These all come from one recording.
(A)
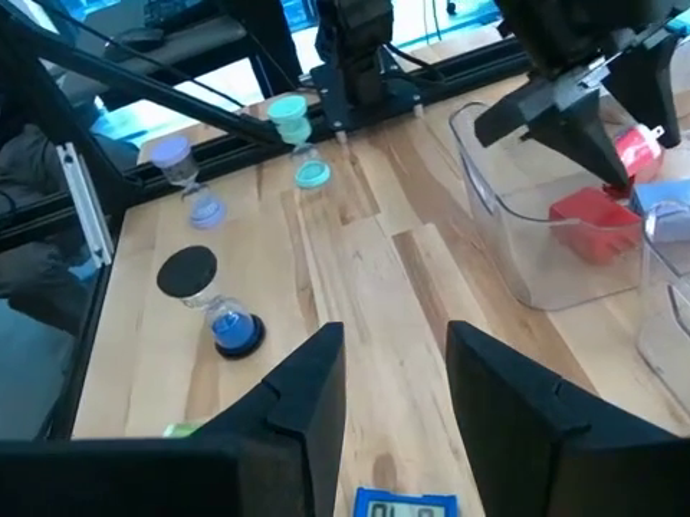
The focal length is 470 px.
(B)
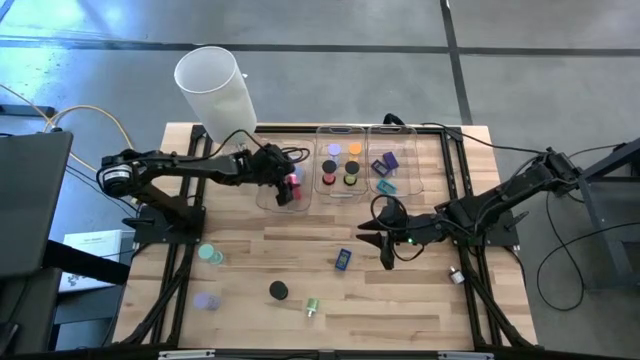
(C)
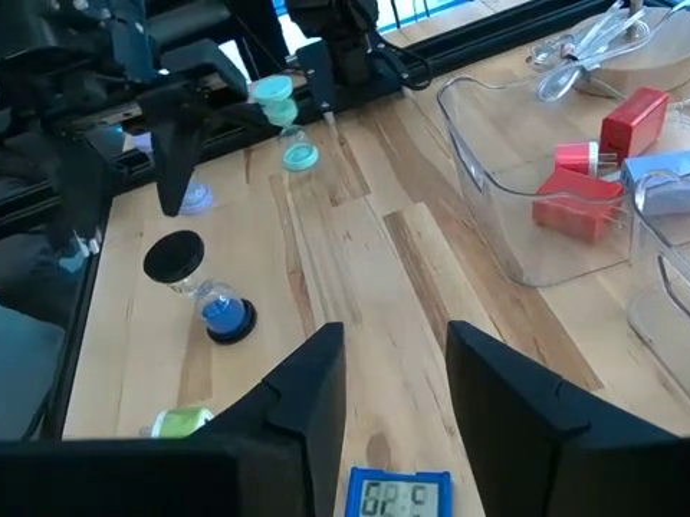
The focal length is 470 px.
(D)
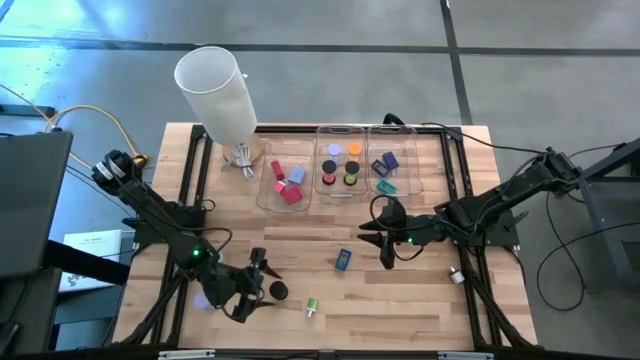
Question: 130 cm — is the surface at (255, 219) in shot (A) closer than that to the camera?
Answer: Yes

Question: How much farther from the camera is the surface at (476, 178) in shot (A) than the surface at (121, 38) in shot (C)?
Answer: 6.1 cm

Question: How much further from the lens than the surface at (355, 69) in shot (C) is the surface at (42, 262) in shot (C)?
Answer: 56.3 cm

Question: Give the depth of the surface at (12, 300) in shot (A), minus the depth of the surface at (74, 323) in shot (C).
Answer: 67.3 cm

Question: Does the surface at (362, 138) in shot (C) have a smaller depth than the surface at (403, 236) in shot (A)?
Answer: No

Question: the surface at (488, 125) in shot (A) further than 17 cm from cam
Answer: Yes

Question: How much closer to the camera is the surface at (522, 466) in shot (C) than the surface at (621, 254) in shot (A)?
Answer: 30.3 cm

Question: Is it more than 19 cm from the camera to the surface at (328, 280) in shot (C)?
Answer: Yes

